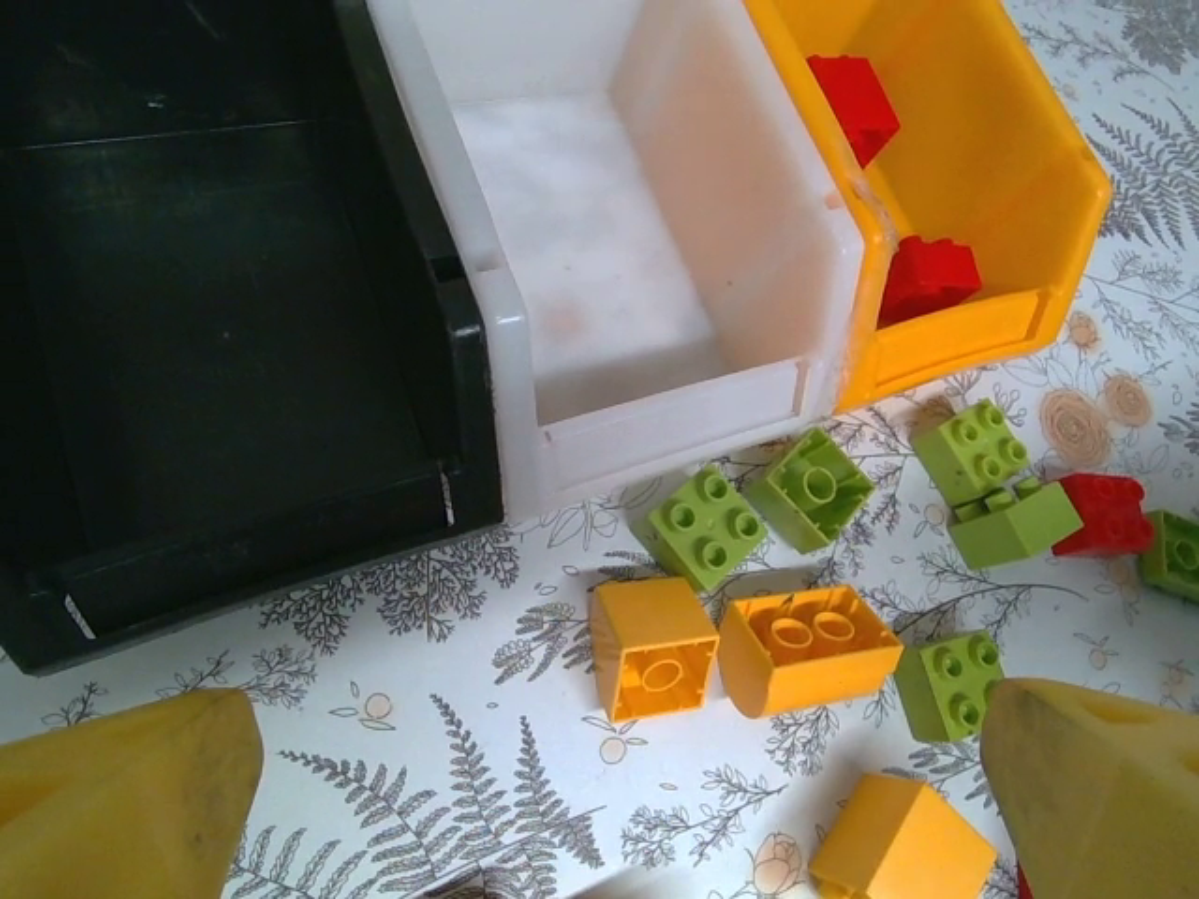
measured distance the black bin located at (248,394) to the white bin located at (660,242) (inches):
6.4
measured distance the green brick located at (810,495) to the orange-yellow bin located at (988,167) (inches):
6.4
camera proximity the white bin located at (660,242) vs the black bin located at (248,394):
black bin
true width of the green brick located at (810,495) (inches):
1.4
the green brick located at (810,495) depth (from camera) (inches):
10.0
